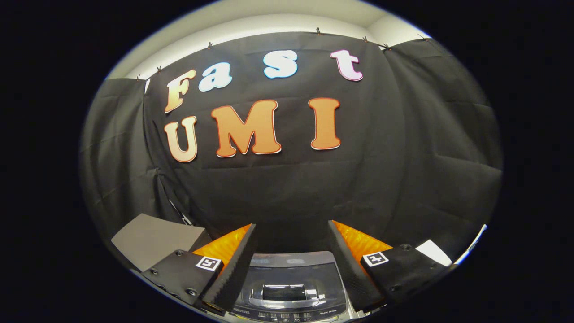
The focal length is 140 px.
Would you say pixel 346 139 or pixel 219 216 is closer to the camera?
pixel 346 139

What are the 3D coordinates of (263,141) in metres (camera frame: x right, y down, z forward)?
(-0.149, -0.144, 0.760)

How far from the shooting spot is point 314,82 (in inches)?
27.30

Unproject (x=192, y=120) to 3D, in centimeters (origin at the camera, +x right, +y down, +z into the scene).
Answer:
(-61.4, -30.9, 70.0)

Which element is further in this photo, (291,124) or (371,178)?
(371,178)

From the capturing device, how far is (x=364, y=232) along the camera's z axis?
0.96m

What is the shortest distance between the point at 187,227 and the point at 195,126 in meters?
0.67

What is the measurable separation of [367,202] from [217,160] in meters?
1.04

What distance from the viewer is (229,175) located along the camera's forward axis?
0.81 meters

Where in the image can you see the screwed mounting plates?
[179,273]

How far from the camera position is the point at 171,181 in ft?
2.74

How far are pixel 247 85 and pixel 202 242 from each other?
0.88m

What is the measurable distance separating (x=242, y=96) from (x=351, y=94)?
640 mm

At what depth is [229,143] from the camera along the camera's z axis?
2.471 ft

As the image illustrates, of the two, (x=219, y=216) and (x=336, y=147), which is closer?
(x=336, y=147)

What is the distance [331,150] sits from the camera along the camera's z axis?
793mm

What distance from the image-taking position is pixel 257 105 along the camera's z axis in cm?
70.7

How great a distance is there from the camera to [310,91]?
706 mm
